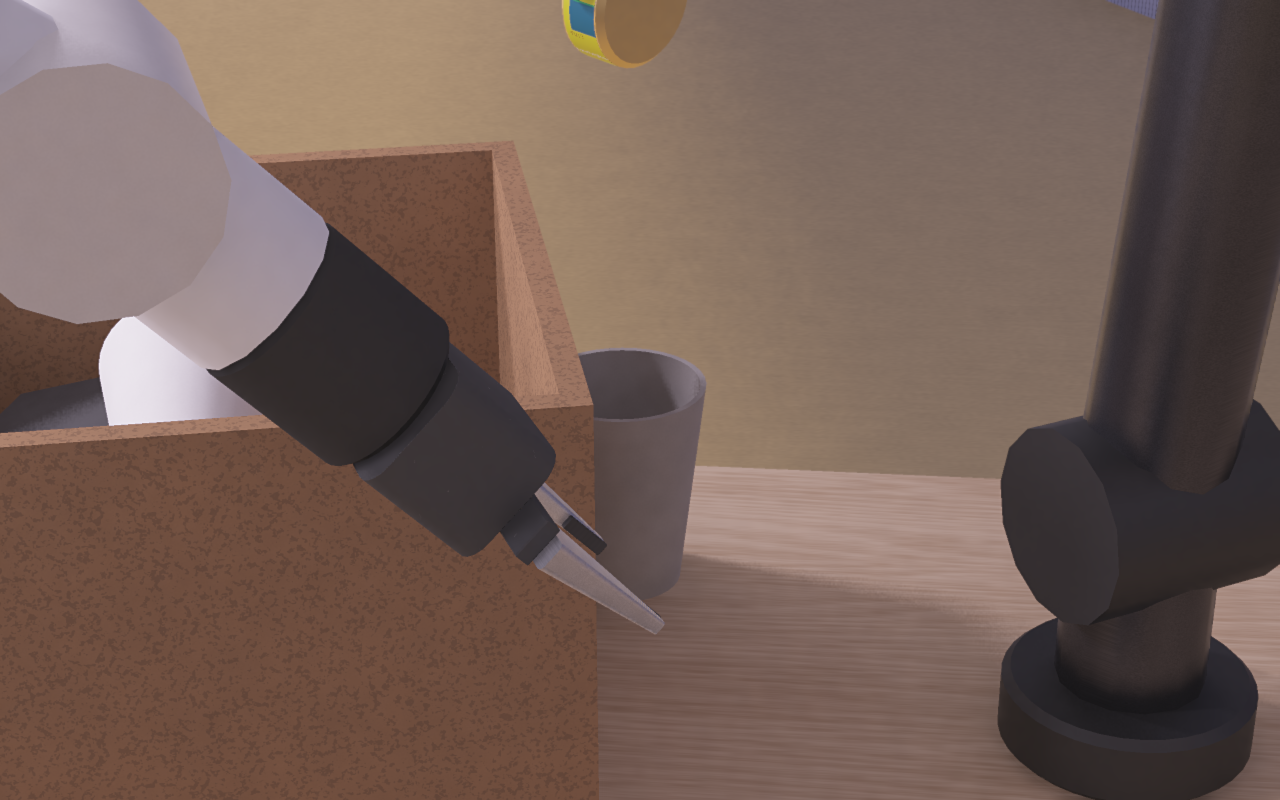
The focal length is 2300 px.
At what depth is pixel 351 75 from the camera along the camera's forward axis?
159.31 inches

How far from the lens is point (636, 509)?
1145mm

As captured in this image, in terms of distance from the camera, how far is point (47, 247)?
624 mm

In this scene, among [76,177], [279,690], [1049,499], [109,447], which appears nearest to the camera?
[76,177]

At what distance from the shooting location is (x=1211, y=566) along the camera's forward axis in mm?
986

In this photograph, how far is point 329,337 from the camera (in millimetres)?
673

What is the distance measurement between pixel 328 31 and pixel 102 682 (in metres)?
3.48

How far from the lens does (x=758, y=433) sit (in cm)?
280.9

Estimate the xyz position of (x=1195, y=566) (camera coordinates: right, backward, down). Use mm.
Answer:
(237, -980, 71)

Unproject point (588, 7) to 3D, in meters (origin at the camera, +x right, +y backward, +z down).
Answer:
(-0.031, -1.373, -0.234)

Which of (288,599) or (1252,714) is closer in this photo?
(288,599)

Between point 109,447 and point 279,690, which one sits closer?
point 109,447

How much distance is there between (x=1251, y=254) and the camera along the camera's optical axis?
0.91 metres

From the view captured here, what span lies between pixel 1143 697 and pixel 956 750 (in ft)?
0.30

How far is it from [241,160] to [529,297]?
0.34 meters

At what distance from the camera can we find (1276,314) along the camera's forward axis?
3.12 metres

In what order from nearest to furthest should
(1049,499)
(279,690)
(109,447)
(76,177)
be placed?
(76,177) < (109,447) < (279,690) < (1049,499)

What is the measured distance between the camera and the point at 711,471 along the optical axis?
130.2cm

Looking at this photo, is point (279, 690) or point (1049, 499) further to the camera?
point (1049, 499)

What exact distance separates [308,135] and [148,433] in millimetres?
2961

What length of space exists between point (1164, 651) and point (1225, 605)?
0.18 m

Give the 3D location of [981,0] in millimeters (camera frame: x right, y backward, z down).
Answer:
(659, -4439, -771)

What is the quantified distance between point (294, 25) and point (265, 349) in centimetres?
374.6
